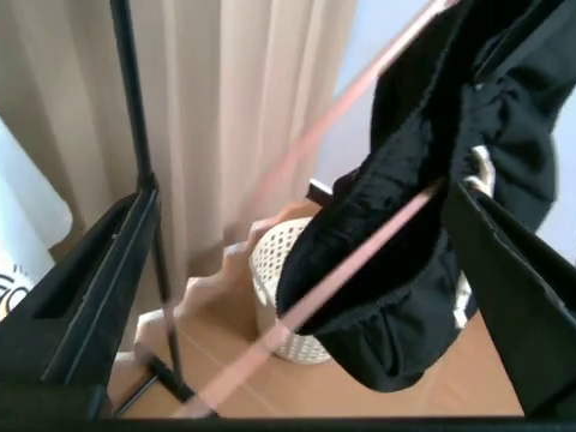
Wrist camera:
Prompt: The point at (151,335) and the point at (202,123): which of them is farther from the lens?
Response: The point at (151,335)

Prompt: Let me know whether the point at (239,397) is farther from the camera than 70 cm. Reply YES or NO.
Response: YES

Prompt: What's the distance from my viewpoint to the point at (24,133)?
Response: 55.6 cm

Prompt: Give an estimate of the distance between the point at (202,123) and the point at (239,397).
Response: 80.3 cm

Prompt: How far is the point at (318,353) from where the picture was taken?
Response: 119.1 cm

